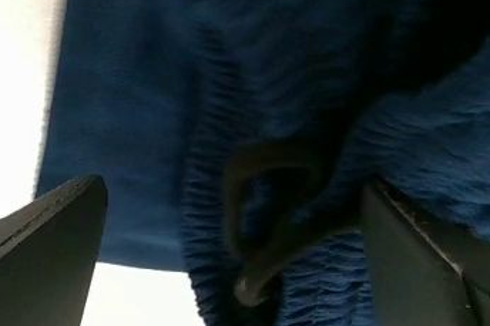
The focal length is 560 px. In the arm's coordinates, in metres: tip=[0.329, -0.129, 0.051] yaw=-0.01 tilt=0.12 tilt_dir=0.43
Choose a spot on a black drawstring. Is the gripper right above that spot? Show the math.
Black drawstring: at (291, 238)
Where the gripper would land: (226, 153)
Error right in the image ≈ 0.016 m
Error up in the image ≈ -0.017 m
Image right, in the arm's axes = (cos(yaw), sin(yaw)) = (cos(-0.01), sin(-0.01)) = (1.000, -0.010)
Image up, in the arm's axes = (-sin(yaw), cos(yaw)) = (0.010, 1.000)
Move = error right * image right + error up * image up = 0.016 * (1.000, -0.010) + (-0.017) * (0.010, 1.000) = (0.016, -0.017) m
Goal = tip + move = (0.329, -0.129) + (0.016, -0.017) = (0.345, -0.146) m
Length of the move = sqrt(0.016^2 + (-0.017)^2) = 0.023 m
Lined up (within 0.02 m)? 0.023 >= 0.02, so no
